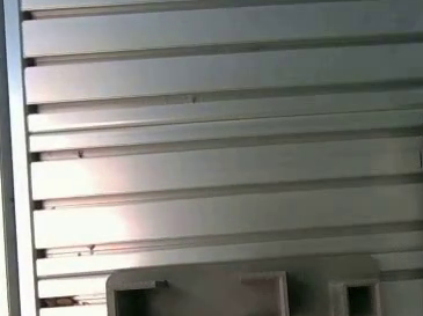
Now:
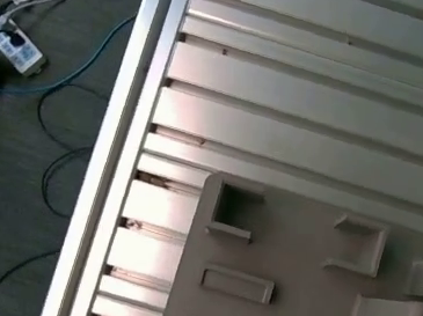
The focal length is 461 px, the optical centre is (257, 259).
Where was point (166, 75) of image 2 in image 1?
[33, 199]
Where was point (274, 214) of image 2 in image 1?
[181, 292]
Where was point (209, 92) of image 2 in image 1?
[80, 199]
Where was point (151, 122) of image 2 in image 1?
[35, 248]
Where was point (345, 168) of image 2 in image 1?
[233, 221]
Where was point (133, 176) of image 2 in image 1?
[39, 305]
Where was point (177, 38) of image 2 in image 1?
[30, 159]
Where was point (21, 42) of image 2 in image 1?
out of view
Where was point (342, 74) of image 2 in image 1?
[197, 133]
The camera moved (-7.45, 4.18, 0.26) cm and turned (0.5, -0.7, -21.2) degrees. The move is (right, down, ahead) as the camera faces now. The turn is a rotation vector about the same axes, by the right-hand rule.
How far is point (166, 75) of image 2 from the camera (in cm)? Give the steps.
Match in image 1: (33, 199)
Lens distortion: small
Without the rotation = (33, 199) rotated by (-0.5, 0.7, 21.2) degrees = (76, 128)
Parallax in x = 76 - 166 = -90 px
Pixels from centre = 76 - 257 = -181 px
Depth = (focal length * move right - pixels from centre * move ahead) / parallax = (461 * (-7.45) - (-181) * 0.26) / (-90) = (-3434.45 - (-47.06)) / (-90) = -3387.39 / (-90) = 37.6 cm
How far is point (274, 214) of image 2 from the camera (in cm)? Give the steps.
Match in image 1: (181, 292)
Lens distortion: small
Without the rotation = (181, 292) rotated by (-0.5, 0.7, 21.2) degrees = (179, 267)
Parallax in x = 179 - 274 = -95 px
Pixels from centre = 179 - 257 = -78 px
Depth = (focal length * move right - pixels from centre * move ahead) / parallax = (461 * (-7.45) - (-78) * 0.26) / (-95) = (-3434.45 - (-20.28)) / (-95) = -3414.17 / (-95) = 35.9 cm
